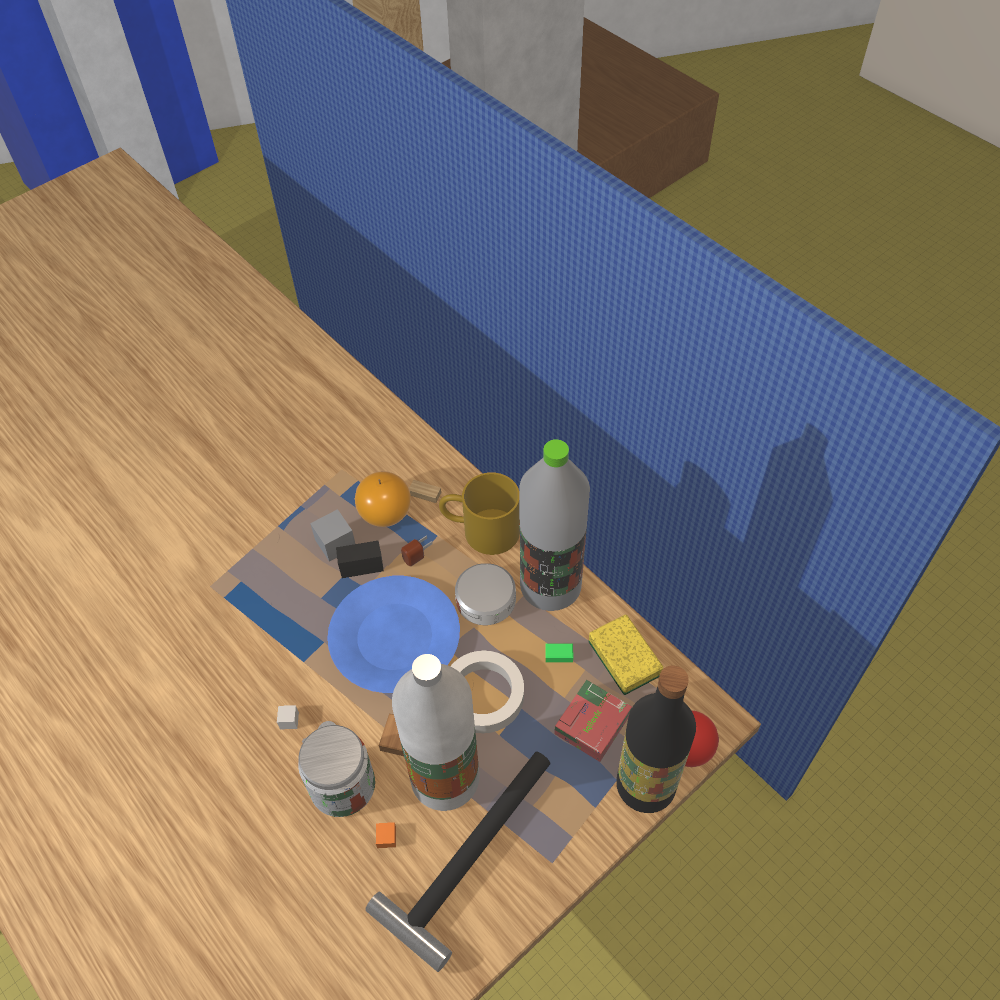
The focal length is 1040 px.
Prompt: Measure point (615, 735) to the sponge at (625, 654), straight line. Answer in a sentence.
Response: It's about 0.11 m.

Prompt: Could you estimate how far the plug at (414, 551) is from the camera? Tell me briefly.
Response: About 1.49 m.

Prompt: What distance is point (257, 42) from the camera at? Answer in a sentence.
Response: The camera is 2.08 m from point (257, 42).

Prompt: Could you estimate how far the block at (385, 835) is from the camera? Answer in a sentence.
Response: It's about 1.27 m away.

